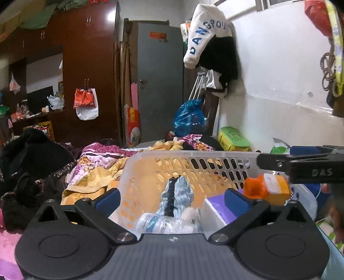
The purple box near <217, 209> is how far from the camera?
Roughly 22.8 cm
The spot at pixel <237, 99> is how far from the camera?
Roughly 119.2 cm
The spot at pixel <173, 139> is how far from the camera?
Roughly 154.7 cm
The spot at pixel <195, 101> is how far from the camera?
Roughly 161.0 cm
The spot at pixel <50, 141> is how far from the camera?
Roughly 97.1 cm
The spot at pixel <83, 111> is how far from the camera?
Roughly 188.6 cm
